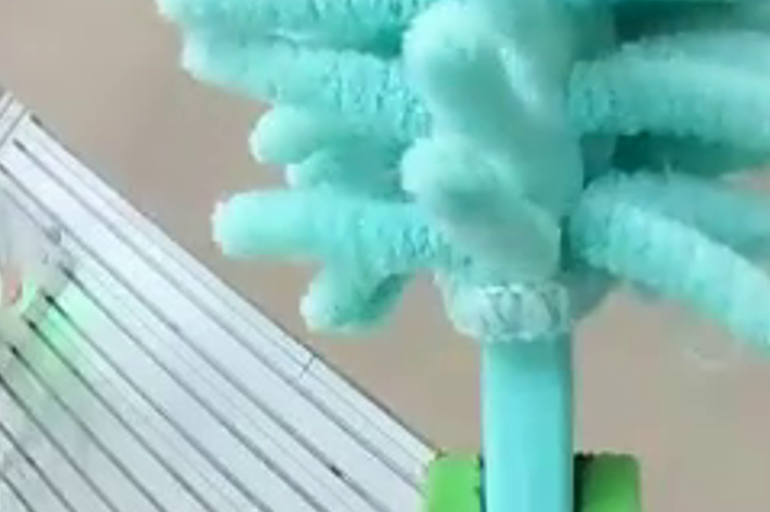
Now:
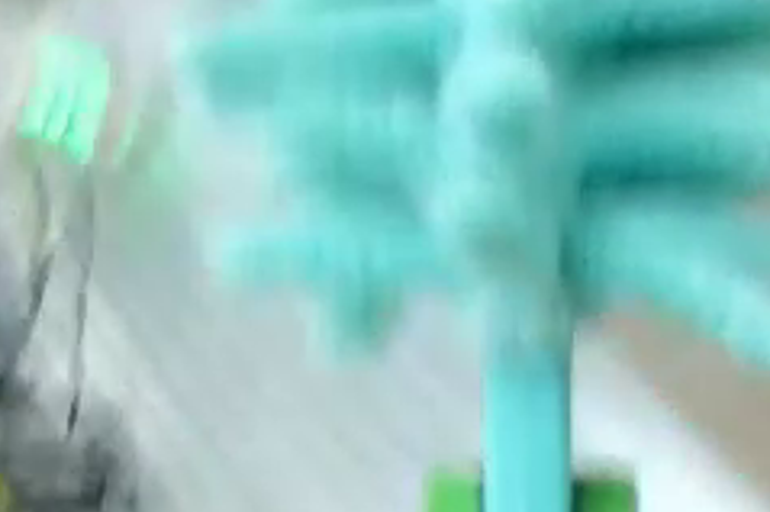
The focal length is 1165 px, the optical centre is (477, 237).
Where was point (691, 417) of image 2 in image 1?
out of view
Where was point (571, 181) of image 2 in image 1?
moved
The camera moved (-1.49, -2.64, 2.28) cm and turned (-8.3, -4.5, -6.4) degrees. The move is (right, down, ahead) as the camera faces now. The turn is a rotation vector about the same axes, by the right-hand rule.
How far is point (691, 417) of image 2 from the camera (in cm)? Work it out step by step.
In image 1: out of view, so can't triangulate
Depth ~ 58.2 cm
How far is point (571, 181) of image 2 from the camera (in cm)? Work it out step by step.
In image 1: it moved, so can't triangulate
Depth ~ 11.0 cm
